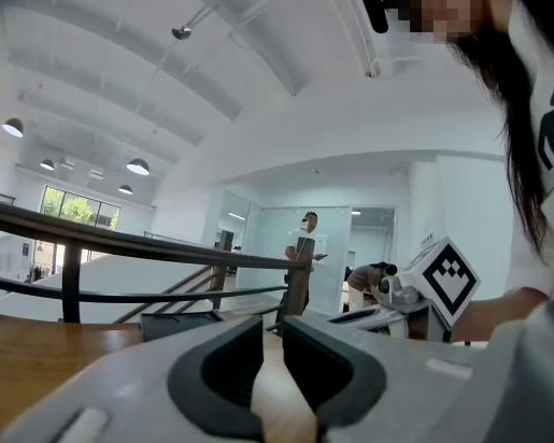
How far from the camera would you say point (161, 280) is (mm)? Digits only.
1810
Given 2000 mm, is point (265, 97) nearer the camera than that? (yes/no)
No
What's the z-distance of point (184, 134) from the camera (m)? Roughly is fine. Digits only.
3.63
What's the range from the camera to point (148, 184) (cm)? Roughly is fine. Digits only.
513
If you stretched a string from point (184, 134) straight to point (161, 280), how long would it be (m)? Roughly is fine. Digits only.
3.64
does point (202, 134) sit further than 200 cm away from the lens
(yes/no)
Yes
